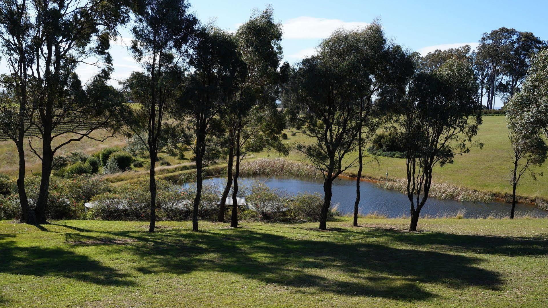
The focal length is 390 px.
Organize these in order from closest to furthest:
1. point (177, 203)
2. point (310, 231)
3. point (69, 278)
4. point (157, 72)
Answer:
1. point (69, 278)
2. point (157, 72)
3. point (310, 231)
4. point (177, 203)

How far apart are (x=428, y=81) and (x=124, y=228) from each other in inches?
645

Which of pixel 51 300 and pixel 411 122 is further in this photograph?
pixel 411 122

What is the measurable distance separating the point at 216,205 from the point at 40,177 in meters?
13.4

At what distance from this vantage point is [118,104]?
18.0m

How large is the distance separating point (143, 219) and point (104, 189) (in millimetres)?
5440

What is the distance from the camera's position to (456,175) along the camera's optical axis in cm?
4403

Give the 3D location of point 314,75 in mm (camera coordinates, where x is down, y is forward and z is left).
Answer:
(-3827, 19144, -1968)

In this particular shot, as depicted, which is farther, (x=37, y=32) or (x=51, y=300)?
(x=37, y=32)

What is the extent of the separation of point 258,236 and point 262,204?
9.75 m

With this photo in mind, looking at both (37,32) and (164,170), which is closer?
(37,32)

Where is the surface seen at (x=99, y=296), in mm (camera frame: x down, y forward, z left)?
(3166, 8652, 3878)

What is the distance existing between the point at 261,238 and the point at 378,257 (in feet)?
18.6

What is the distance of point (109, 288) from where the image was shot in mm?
9246

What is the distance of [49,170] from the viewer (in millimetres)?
19204

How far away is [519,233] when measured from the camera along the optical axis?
65.5 ft

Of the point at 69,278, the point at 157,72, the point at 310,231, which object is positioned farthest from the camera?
the point at 310,231

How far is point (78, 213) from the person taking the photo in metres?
24.6

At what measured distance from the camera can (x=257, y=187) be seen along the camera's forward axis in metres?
29.4

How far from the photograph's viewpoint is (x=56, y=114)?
66.8 feet

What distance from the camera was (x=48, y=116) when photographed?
61.6 ft

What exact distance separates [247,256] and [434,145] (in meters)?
12.4

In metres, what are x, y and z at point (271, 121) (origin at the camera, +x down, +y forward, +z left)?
(-1.78, 21.32, 0.11)
